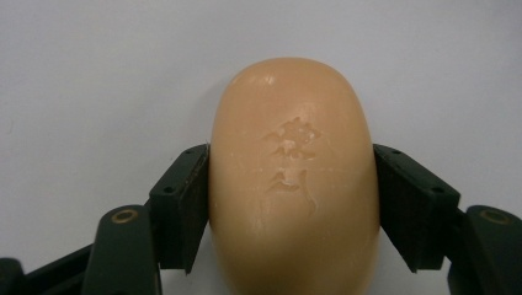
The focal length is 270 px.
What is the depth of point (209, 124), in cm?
12.5
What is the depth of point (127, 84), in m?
0.133
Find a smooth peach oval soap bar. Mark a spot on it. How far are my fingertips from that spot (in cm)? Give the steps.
Where the fingertips would meet: at (283, 165), depth ≈ 11.4 cm
Smooth peach oval soap bar: at (294, 199), depth ≈ 7.3 cm
Forward = object depth - fingertip depth = 7.3 - 11.4 = -4.1 cm
Right of the fingertips ≈ 0.0 cm
Down from the fingertips ≈ 0.7 cm
Distance = sqrt(forward^2 + right^2 + down^2) = sqrt((-4.1)^2 + 0.0^2 + 0.7^2) = 4.2 cm
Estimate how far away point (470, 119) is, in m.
0.124
